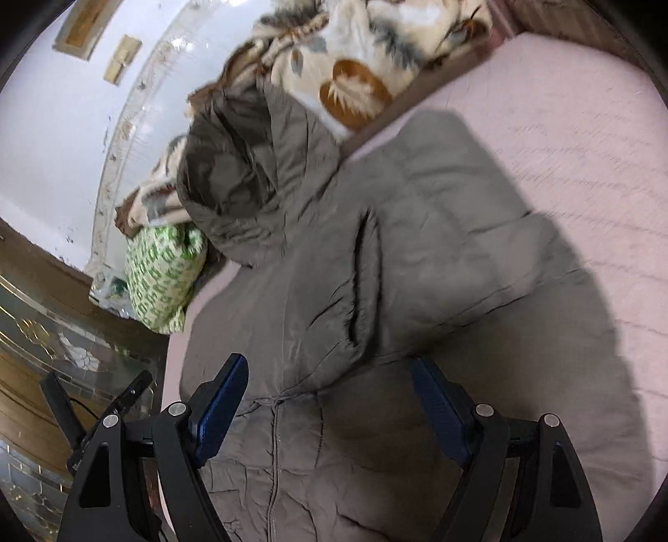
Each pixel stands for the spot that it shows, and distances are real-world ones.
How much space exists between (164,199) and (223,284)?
0.252 metres

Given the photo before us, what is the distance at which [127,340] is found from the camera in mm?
958

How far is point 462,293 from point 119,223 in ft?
3.110

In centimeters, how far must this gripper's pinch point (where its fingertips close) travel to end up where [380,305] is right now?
5.3

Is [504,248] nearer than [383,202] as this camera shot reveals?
Yes

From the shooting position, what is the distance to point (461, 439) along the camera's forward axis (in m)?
0.061

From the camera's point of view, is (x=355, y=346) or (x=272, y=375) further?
(x=272, y=375)

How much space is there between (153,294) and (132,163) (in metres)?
0.498

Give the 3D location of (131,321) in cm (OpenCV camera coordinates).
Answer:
(-99.9, 17.1, 100.2)

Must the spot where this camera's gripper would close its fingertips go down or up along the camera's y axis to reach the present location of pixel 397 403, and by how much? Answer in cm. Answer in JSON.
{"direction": "down", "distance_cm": 3.4}

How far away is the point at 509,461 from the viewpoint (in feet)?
0.248

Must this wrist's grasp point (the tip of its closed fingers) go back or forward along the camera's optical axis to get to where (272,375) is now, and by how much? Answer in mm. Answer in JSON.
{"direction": "forward", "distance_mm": 65}

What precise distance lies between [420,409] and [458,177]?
148mm

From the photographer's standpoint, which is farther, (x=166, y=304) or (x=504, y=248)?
(x=166, y=304)

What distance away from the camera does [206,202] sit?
1.230ft

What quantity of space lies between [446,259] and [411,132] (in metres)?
0.127

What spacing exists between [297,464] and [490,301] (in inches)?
7.24

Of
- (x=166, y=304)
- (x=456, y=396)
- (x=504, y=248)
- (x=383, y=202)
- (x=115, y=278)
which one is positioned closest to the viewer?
(x=456, y=396)

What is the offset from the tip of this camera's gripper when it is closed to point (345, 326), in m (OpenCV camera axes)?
(0.008, -0.014, 0.018)

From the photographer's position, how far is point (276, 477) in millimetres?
179

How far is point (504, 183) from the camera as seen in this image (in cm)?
12.7

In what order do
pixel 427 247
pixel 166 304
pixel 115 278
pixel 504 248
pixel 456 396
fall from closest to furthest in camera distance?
pixel 456 396, pixel 504 248, pixel 427 247, pixel 166 304, pixel 115 278

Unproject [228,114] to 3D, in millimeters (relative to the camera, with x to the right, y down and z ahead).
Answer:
(-145, -250, 287)

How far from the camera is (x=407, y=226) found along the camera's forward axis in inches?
6.27

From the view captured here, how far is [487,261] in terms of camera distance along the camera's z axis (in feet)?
0.392

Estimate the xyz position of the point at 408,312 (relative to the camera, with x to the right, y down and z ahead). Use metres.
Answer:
(0.046, 0.015, 0.144)

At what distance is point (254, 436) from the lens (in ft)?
0.743
